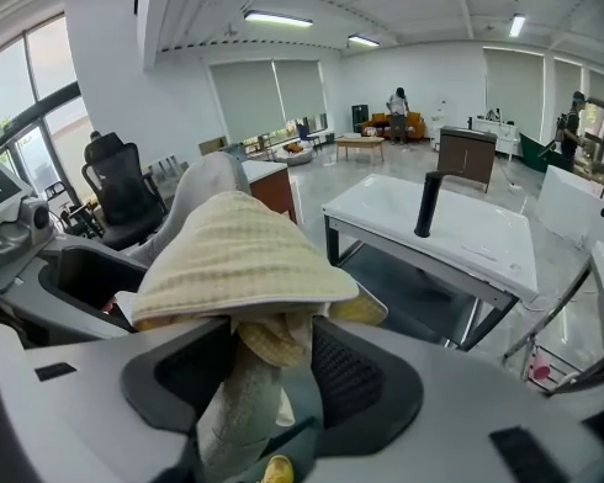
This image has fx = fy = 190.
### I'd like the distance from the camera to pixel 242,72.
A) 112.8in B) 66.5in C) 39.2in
A) 112.8in

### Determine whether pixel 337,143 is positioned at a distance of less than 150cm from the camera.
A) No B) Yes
A) No

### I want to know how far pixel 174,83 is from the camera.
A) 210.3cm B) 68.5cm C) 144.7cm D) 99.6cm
A) 210.3cm

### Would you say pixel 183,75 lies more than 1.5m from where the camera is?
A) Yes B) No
A) Yes

